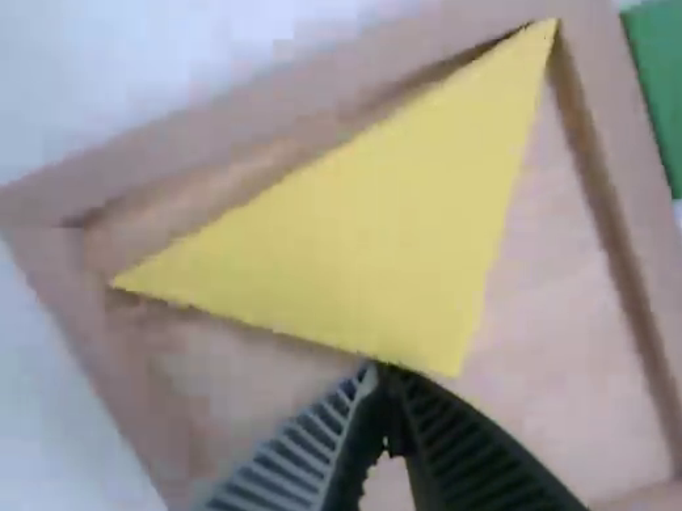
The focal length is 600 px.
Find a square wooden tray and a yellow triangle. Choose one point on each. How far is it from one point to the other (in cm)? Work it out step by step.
Square wooden tray: at (593, 360), depth ≈ 12.4 cm
Yellow triangle: at (365, 253), depth ≈ 10.9 cm
Difference in the image plane ≈ 5.1 cm
Depth difference = 12.4 − 10.9 = 1.5 cm
Straight-line distance = √(difference in the image plane² + depth difference²) = √(5.1² + 1.5²) = 5.3 cm
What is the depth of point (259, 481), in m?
0.096
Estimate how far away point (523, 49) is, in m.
0.102
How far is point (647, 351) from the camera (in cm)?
12.4
